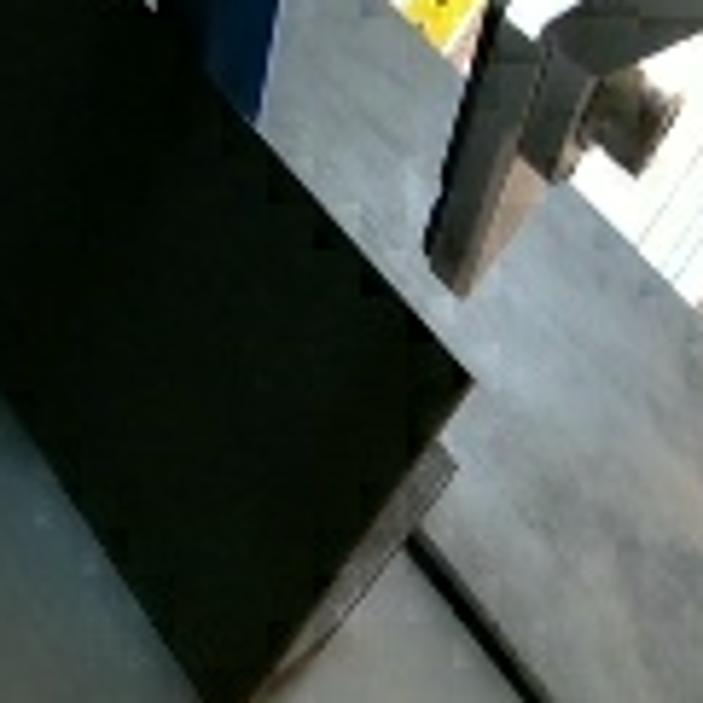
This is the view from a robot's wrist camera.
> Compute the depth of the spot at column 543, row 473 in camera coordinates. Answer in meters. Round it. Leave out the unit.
0.39
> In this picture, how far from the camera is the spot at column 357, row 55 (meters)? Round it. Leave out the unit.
0.48
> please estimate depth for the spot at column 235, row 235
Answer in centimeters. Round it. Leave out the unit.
13
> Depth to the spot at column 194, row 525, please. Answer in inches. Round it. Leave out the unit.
5
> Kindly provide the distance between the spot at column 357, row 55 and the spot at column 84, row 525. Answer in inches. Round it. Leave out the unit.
15
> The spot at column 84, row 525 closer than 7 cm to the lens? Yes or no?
No
